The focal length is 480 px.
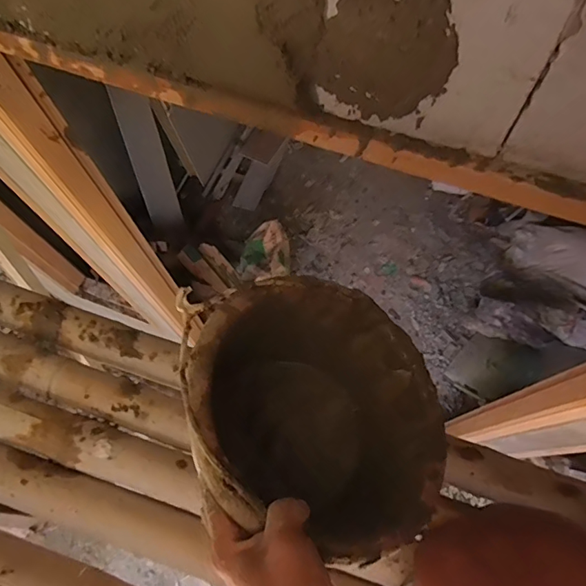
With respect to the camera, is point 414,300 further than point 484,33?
Yes

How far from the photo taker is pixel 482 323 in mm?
2522

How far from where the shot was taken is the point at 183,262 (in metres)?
2.606

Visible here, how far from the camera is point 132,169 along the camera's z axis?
261.2 cm

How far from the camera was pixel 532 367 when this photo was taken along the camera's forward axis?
2.430m

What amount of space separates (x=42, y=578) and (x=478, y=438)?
4.738 feet

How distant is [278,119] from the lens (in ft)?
1.853

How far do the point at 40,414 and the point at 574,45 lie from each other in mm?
712

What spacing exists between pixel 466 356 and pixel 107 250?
6.478 feet

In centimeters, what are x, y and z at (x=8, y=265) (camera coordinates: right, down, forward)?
(-70.8, -6.8, 119.6)

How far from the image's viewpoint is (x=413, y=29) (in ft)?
1.351

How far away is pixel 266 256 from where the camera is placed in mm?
2409

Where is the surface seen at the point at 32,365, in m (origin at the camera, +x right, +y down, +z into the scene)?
(-0.361, 0.101, 0.665)

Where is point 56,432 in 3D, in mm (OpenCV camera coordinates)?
(-307, 182, 625)

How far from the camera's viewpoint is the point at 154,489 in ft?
1.992

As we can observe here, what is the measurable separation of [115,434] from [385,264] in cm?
243.3

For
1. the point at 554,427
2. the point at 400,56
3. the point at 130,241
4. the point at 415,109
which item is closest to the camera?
the point at 400,56

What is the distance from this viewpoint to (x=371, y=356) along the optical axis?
510 millimetres

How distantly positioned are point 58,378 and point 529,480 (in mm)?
639

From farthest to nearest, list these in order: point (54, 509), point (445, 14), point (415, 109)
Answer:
point (54, 509) > point (415, 109) > point (445, 14)

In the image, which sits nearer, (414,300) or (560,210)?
(560,210)

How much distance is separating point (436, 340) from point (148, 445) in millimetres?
2433

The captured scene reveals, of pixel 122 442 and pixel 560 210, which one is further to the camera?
pixel 122 442
